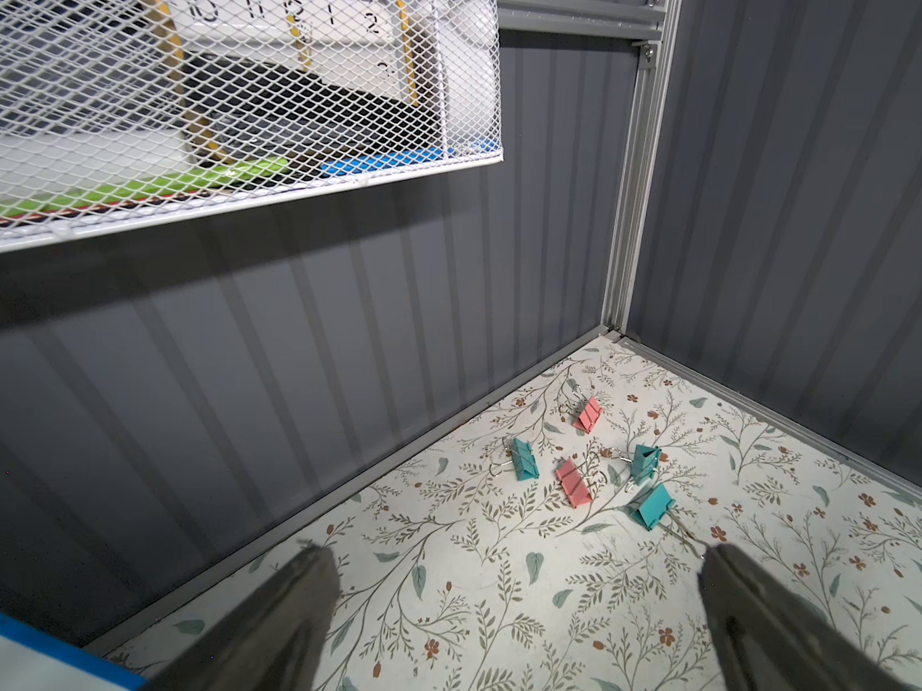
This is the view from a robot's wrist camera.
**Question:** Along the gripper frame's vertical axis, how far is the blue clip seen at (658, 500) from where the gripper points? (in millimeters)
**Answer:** You'd move 264mm down.

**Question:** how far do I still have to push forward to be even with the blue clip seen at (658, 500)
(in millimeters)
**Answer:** 261mm forward.

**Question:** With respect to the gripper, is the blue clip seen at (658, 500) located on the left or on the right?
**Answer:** Easy: right.

